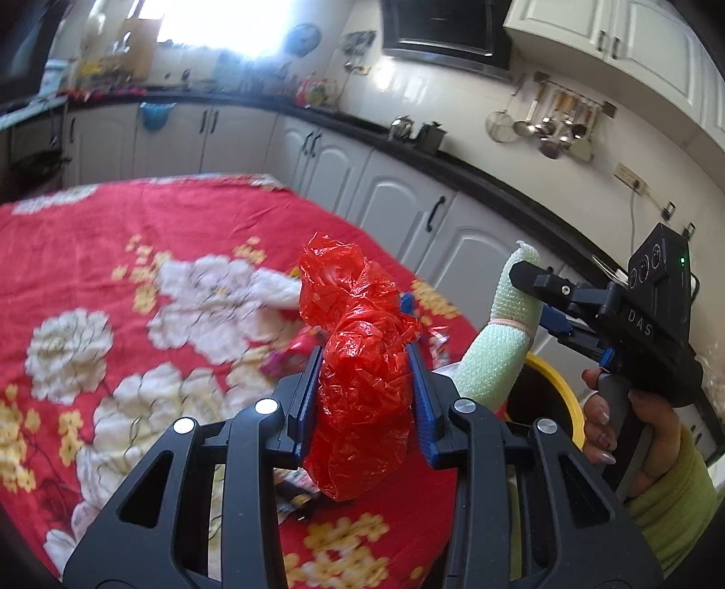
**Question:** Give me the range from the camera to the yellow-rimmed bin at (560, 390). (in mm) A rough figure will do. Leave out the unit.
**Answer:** 475

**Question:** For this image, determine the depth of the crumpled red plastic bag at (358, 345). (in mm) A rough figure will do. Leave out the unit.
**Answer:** 101

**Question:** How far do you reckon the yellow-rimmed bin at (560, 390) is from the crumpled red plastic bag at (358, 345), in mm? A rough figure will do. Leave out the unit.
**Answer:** 614

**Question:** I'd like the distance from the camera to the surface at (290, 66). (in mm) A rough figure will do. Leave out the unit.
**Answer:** 1562

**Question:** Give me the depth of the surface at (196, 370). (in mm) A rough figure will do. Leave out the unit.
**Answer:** 204

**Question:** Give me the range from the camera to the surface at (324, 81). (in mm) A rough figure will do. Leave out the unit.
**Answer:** 1655

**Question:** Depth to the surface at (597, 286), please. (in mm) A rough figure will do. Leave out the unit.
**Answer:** 532

